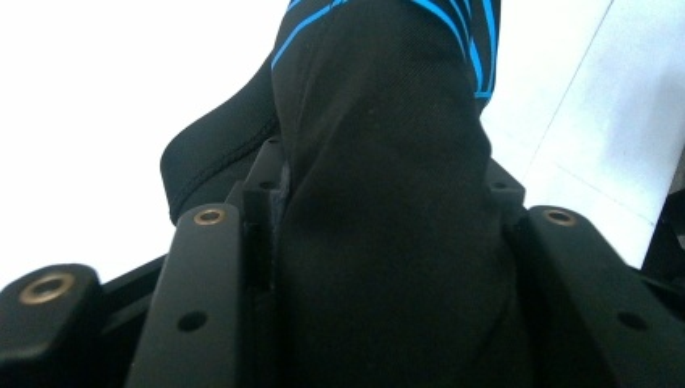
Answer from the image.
Question: Between the black cloth seen at 388,201 and pixel 543,311, what's the distance?
Answer: Roughly 35 mm in a straight line.

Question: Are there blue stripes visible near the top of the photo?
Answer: Yes, blue stripes are visible near the top of the photo.

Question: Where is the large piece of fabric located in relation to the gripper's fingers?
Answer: The large piece of fabric is between the gripper's fingers.

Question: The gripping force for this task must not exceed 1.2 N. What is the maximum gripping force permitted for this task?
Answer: 1.2 N

Question: Is the black cloth seen at 388,201 or pixel 217,330 the nearer one?
Answer: The nearer one is pixel 217,330.

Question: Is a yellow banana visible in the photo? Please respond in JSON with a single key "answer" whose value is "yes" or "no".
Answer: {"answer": "no"}

Question: Measure pixel 382,101 to pixel 217,330, straight line.
Answer: Close to 59 mm.

